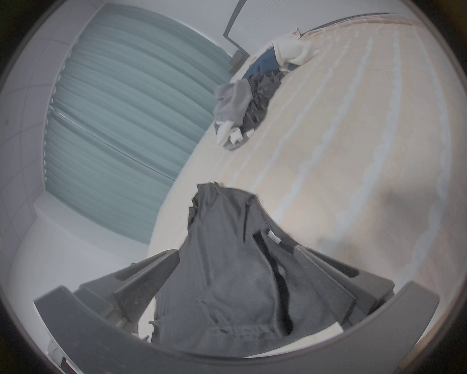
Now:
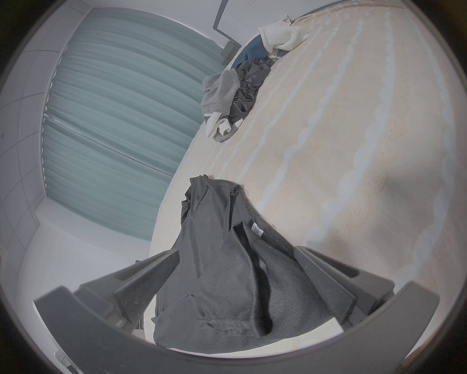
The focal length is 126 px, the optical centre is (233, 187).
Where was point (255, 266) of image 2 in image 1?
[274, 272]
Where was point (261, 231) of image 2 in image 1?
[278, 239]
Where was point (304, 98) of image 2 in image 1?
[318, 115]
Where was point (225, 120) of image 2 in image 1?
[237, 129]
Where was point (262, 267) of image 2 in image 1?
[281, 273]
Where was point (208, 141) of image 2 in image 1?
[216, 148]
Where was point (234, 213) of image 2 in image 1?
[248, 221]
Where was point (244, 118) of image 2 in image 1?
[255, 129]
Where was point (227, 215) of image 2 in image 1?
[241, 223]
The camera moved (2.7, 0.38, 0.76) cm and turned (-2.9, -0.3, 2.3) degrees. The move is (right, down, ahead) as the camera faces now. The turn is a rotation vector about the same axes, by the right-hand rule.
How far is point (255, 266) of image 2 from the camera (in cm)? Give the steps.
Match in image 1: (274, 272)
Lens distortion: too large to triangulate
Depth by eye ~ 12.2 cm
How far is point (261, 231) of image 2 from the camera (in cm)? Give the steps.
Match in image 1: (278, 239)
Lens distortion: too large to triangulate
Depth by eye ~ 14.1 cm
